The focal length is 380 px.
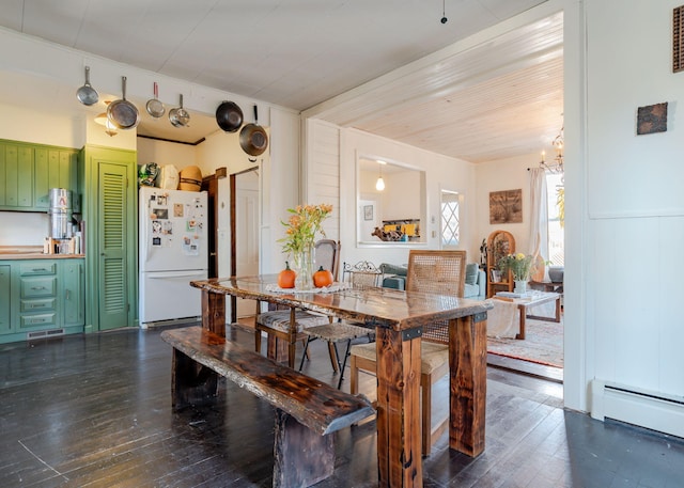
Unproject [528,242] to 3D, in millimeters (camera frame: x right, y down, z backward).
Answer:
(3365, -19, -6793)

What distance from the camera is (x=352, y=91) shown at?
3.96 metres

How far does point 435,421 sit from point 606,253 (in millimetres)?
1450

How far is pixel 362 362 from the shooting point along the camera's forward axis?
6.63ft

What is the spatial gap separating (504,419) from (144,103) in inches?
169

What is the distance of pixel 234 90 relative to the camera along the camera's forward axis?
3.96 meters

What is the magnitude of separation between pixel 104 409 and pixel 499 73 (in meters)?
3.83

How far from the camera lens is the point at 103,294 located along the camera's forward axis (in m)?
4.51

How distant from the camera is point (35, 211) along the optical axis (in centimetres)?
452

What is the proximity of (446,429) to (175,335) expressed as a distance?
178 centimetres

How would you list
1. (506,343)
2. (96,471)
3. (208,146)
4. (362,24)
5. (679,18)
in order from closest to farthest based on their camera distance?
(96,471)
(679,18)
(362,24)
(506,343)
(208,146)

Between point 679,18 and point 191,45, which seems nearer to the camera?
point 679,18

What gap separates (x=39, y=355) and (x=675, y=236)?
5046 millimetres

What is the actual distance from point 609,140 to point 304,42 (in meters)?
2.28

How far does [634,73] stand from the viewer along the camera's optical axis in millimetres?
2178

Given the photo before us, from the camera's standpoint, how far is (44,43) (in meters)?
2.96

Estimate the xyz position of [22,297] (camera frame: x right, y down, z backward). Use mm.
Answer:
(-3469, 581, -4094)

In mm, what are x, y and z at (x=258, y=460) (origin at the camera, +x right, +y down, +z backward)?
(-408, 1055, -1830)

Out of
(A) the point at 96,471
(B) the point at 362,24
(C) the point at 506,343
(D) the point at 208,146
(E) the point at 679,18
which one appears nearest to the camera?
(A) the point at 96,471

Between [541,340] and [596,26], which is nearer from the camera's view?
[596,26]

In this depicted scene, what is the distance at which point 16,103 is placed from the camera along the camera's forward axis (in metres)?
4.16

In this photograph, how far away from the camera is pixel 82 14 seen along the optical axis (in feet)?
8.60

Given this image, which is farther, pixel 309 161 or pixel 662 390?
pixel 309 161
